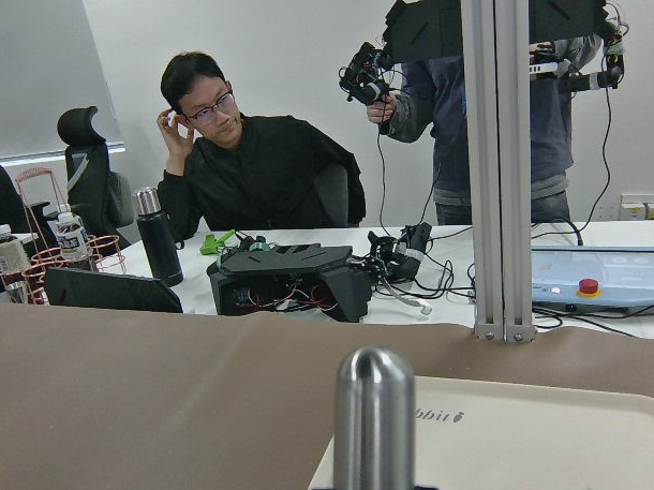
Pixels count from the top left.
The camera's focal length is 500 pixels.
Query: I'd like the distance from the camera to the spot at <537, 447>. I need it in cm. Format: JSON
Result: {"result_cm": 44.5}
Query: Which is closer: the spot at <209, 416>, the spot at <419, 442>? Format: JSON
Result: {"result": "spot at <419, 442>"}
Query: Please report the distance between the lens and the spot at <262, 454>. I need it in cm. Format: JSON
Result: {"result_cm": 49.3}
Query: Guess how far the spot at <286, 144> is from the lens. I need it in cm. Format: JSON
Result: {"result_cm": 157.9}
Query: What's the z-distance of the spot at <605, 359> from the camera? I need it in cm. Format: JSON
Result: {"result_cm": 54.2}
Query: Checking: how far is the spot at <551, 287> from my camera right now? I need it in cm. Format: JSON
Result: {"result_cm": 87.9}
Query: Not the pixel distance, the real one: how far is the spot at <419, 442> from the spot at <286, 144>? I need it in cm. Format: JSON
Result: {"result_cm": 123.6}
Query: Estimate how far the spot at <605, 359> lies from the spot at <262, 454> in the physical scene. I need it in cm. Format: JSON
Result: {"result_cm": 38.2}
